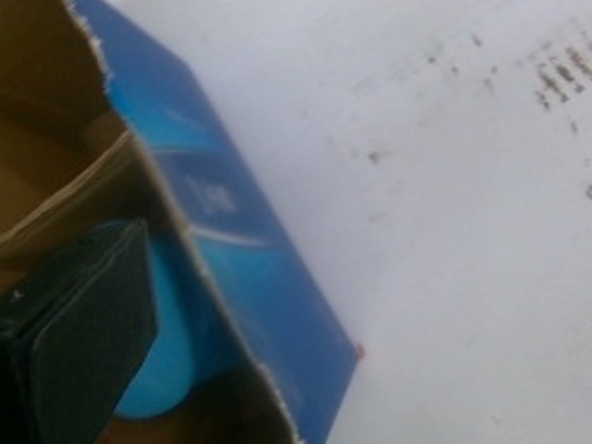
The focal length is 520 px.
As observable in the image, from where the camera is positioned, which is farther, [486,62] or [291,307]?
[486,62]

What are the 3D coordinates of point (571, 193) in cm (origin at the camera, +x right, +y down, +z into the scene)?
(18.1, -1.9, 32.7)

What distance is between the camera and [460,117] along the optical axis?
13.41 inches

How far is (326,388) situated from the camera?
0.843ft

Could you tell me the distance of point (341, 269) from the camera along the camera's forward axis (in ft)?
1.176

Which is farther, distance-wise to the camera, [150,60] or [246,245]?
[150,60]

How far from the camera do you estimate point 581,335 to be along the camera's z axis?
327 mm

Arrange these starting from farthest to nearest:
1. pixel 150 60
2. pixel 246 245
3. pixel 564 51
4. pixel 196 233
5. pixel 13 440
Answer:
pixel 564 51
pixel 150 60
pixel 246 245
pixel 196 233
pixel 13 440

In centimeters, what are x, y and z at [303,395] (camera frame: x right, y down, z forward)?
(0.3, 7.5, 22.3)

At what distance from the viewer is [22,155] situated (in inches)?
12.28

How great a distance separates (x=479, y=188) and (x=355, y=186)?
83 mm

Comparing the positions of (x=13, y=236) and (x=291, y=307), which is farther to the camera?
(x=291, y=307)

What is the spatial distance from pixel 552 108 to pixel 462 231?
0.100 m

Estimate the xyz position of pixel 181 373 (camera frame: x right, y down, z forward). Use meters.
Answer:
(-0.045, 0.061, 0.208)

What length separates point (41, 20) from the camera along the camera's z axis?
0.275 metres

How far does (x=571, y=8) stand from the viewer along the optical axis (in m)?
0.325

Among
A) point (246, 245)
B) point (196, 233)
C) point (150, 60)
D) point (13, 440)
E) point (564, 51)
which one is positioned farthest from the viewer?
point (564, 51)

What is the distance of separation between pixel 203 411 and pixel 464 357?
17.5 centimetres

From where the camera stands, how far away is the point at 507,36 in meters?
0.334

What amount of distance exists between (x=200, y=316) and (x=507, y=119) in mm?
239

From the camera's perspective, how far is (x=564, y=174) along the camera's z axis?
1.075 ft

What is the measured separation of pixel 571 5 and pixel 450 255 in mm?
181

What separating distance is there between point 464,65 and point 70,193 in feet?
0.841
